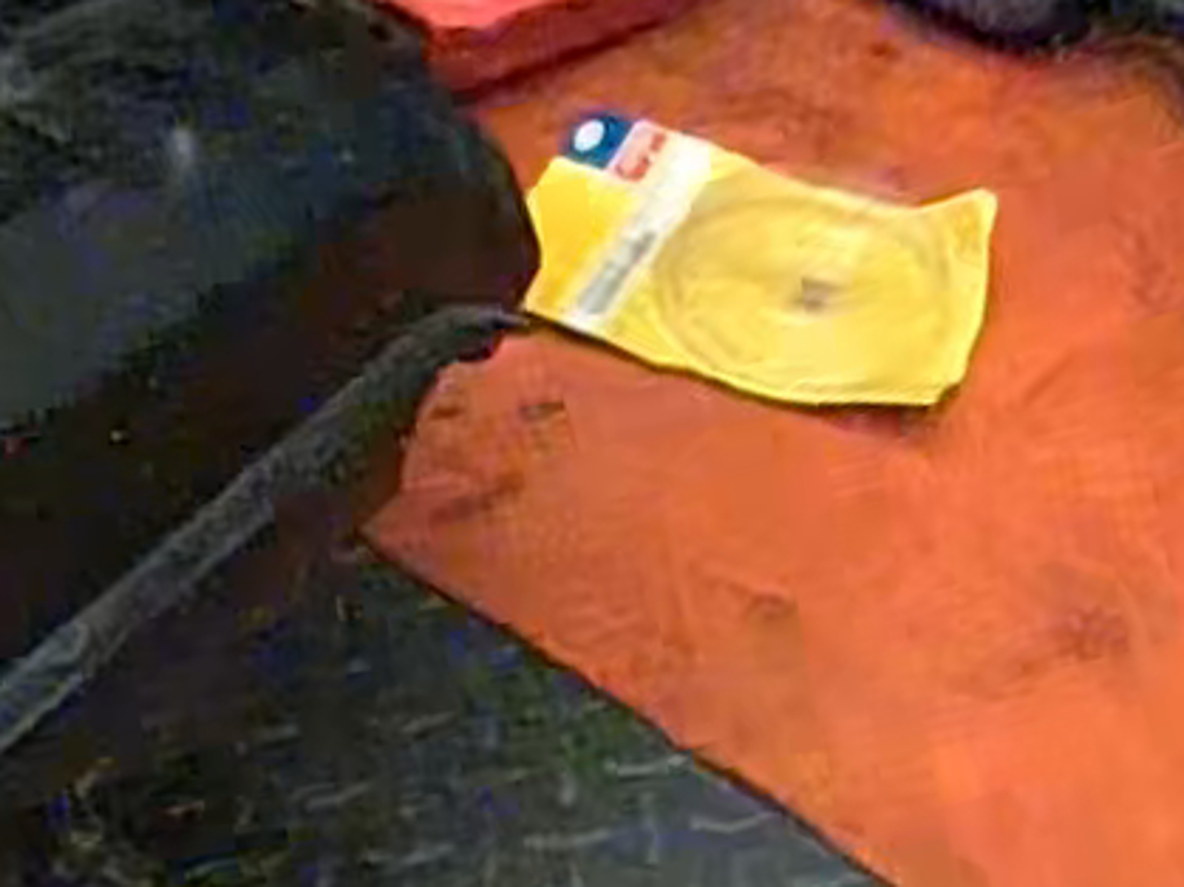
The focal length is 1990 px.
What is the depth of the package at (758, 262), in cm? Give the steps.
Edge pixels: (531, 223), (985, 319)
Real size ≈ 22.7 cm
Size in the image = √((985 - 531)² + (319 - 223)²) = 464 px
Depth = focal length × real size / size in the image = 1990 × 22.7 / 464 = 97.4 cm
